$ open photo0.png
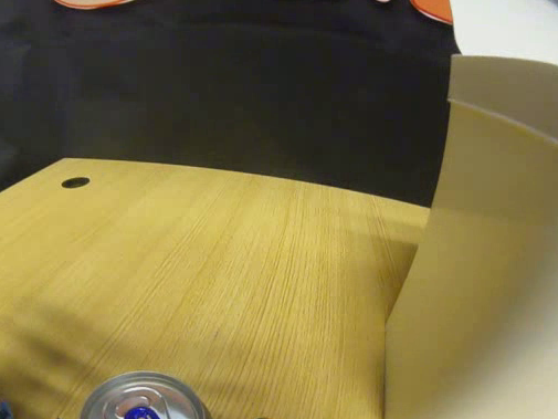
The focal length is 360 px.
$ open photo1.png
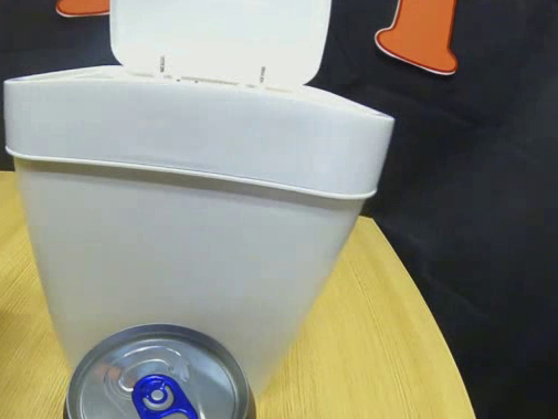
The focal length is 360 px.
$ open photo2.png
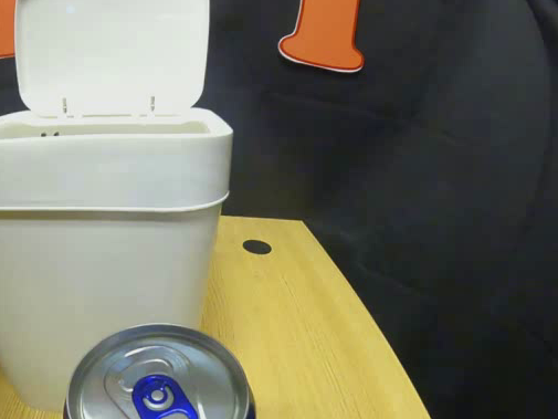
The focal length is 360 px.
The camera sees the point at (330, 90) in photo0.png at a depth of 53 centimeters.
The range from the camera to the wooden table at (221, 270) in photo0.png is 38 centimeters.
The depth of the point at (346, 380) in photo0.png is 27 centimeters.
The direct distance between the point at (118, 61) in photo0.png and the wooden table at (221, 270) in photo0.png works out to 46 centimeters.
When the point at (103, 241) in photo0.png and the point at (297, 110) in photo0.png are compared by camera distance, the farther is the point at (297, 110) in photo0.png.
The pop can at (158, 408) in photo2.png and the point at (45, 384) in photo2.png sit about 23 centimeters from each other.
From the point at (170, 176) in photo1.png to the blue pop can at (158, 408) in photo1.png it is 11 centimeters.
